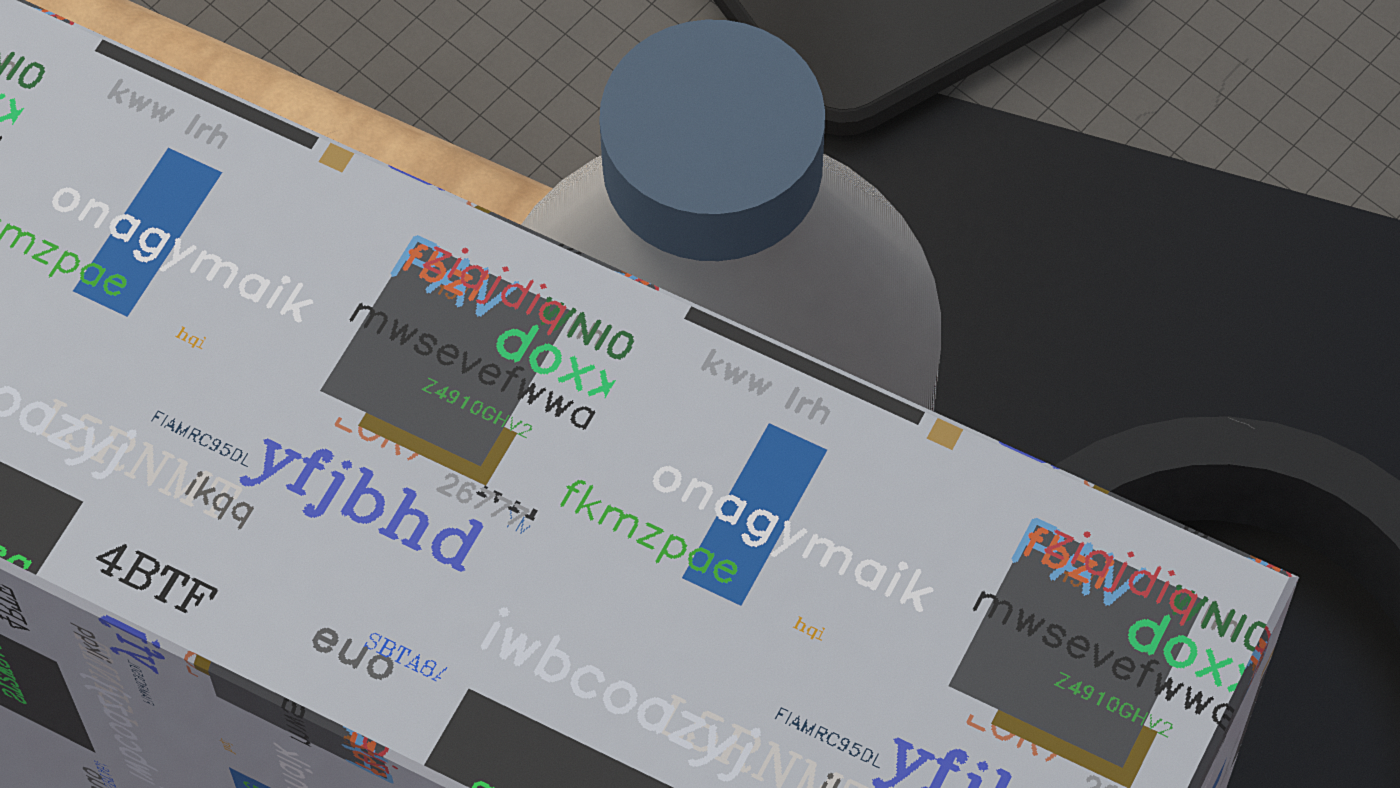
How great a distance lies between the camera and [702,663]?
0.362 metres

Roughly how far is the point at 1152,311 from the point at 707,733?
1.173 feet

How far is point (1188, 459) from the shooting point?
26.06 inches

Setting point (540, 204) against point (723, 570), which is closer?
point (723, 570)

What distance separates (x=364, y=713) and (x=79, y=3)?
371 millimetres

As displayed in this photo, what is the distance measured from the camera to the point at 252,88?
0.696 m

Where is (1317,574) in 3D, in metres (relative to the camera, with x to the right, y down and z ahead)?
(0.113, 0.033, 0.678)

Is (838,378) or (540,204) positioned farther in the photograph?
(540,204)

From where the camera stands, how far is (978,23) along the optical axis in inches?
28.41

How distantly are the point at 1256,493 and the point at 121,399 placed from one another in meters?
0.336

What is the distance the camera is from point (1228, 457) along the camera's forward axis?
0.662 meters

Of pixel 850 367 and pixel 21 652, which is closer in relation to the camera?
pixel 21 652

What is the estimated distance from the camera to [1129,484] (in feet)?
2.170

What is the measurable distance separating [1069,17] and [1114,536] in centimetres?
37.3

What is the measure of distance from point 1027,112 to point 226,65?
6.13 inches

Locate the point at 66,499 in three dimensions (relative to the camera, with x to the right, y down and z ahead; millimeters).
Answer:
(-63, 11, 370)

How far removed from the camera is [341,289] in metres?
0.381

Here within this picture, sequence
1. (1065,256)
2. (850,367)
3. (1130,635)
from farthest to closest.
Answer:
1. (1065,256)
2. (850,367)
3. (1130,635)

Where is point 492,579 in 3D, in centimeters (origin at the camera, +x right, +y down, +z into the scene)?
(-2.1, 1.8, 36.6)

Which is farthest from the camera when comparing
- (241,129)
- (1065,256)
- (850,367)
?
(1065,256)

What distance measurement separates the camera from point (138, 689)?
380 mm

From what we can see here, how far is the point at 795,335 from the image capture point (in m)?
0.514
